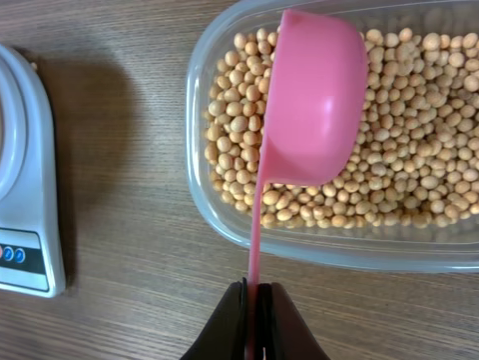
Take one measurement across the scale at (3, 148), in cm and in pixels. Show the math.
Physical span ≈ 21.1 cm
Endpoints: (3, 46), (3, 288)
Apparent span = 288 − 46 = 242 px
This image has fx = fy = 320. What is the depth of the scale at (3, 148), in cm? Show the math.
Distance = focal length × physical span / apparent span = 320 × 21.1 / 242 = 27.9 cm
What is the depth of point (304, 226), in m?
0.156
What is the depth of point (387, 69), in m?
0.158
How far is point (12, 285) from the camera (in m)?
0.288
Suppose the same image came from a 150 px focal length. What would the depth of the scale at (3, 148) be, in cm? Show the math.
Distance = focal length × physical span / apparent span = 150 × 21.1 / 242 = 13.1 cm
